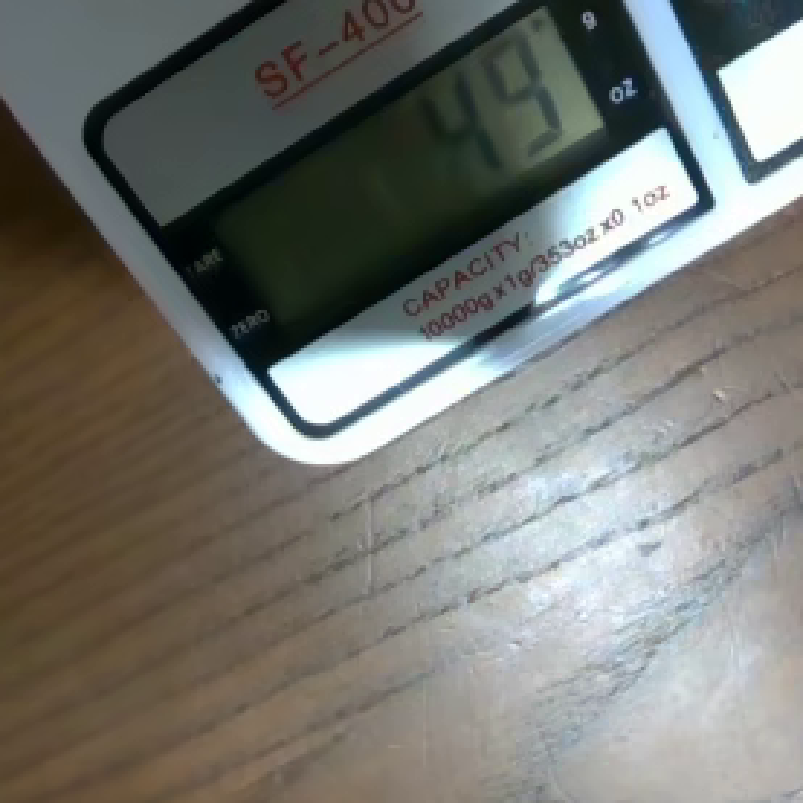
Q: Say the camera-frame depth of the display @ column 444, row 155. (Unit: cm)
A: 12.7cm.
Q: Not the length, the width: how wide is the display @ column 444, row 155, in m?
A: 0.019m.
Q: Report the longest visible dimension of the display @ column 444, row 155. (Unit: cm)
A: 5.2cm.
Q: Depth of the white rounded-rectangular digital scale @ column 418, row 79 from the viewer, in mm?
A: 122mm.
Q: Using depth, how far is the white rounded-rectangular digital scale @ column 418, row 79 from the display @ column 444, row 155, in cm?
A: 1.1cm.
